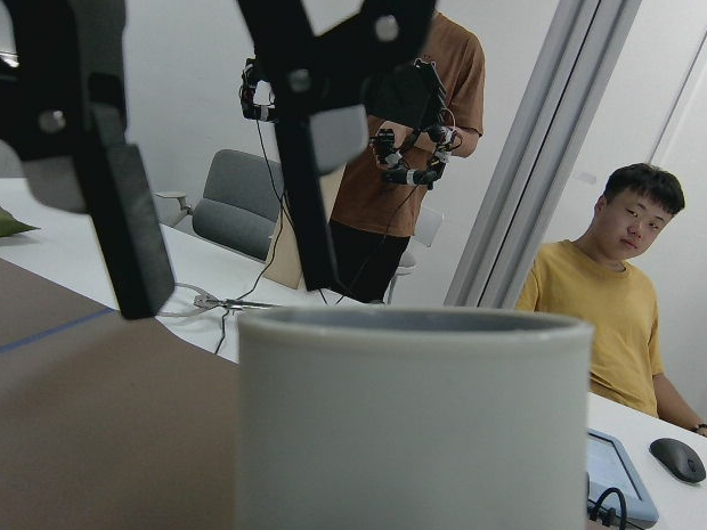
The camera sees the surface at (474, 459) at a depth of 12.3 cm.
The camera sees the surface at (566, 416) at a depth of 14.7 cm.
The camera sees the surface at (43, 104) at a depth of 9.8 cm.
